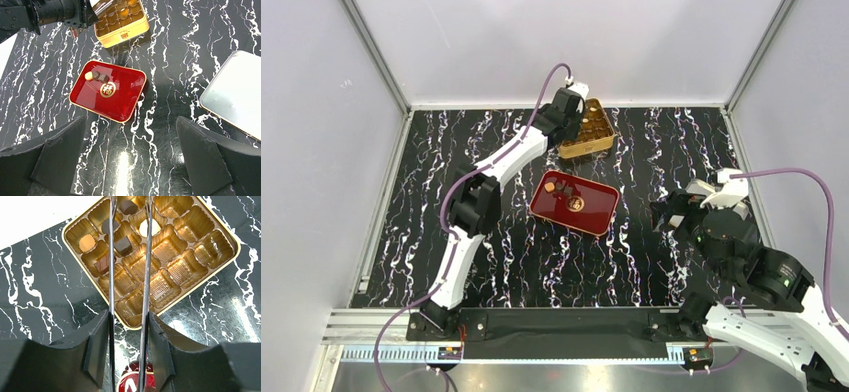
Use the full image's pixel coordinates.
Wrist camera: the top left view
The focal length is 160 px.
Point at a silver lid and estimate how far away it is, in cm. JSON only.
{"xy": [235, 96], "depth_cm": 39.2}
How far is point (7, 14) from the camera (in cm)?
27.0
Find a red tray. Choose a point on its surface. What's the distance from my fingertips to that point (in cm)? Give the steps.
Where the fingertips would meet: pixel (130, 120), depth ≈ 14.9 cm
Red tray: pixel (122, 98), depth ≈ 49.1 cm
Forward = object depth - fingertip depth = 49.1 - 14.9 = 34.2 cm
Right of the fingertips ≈ -2.8 cm
Down from the fingertips ≈ -2.4 cm
Total distance = √(forward² + right² + down²) = √(34.2² + (-2.8)² + (-2.4)²) = 34.4 cm
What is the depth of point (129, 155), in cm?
42.8
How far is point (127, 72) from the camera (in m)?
0.513
